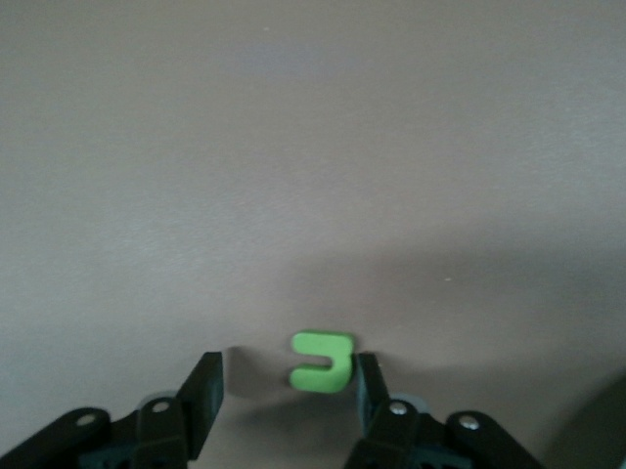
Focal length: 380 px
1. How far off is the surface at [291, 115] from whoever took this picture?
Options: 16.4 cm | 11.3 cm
16.4 cm
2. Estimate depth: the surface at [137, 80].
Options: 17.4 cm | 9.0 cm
17.4 cm
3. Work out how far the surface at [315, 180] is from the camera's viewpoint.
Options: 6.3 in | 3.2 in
6.3 in
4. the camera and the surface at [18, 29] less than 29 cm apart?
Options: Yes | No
Yes
